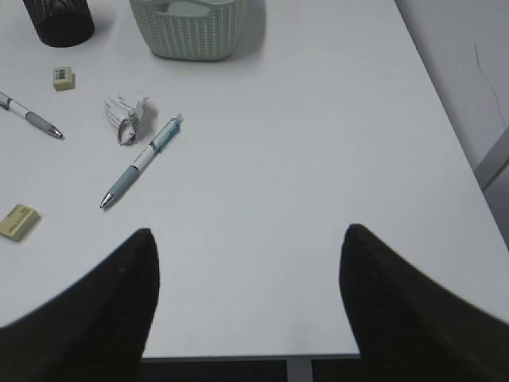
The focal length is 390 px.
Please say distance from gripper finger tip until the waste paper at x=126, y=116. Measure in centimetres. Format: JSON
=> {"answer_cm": 35.2}
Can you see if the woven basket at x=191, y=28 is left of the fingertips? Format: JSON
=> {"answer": true}
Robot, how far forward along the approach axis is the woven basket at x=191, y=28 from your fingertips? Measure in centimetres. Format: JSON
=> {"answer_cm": 42.3}
